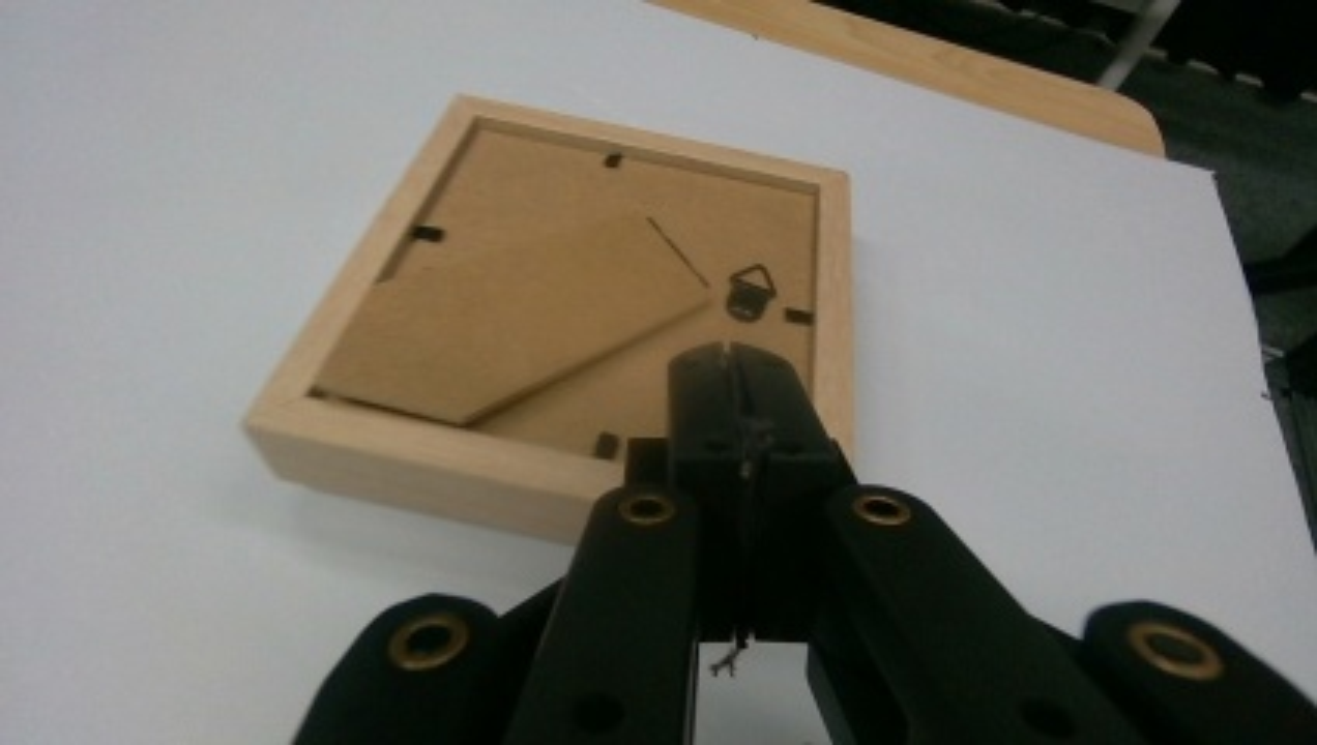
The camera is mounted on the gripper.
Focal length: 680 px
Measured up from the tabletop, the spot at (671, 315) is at three centimetres.
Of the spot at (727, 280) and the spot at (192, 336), the spot at (727, 280) is higher.
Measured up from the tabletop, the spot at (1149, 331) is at zero centimetres.
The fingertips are six centimetres off the tabletop.
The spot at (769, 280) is three centimetres above the tabletop.
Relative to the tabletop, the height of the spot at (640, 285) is three centimetres.
